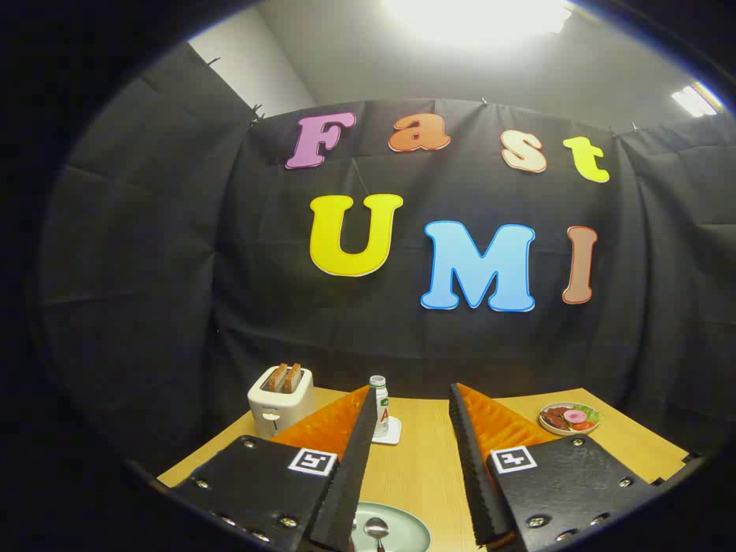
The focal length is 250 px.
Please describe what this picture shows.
A two-fingered gripper with orange pads faces a light wooden table holding a white toaster with bread, a white bottle, a plate of food and a pale green plate with a spoon, in front of a black curtain decorated with colourful letters.
Say the depth of the white toaster at (279,401).
39.8 cm
Estimate the distance that separates the white coaster at (392,434) and the surface at (362,332).
33.4 cm
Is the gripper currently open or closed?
It is open.
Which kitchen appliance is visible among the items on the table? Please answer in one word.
Toaster
which is nearer, the white coaster at (392,434) or the light wooden table at (417,465)
the light wooden table
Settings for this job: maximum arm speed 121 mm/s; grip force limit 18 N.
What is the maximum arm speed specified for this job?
121 mm/s
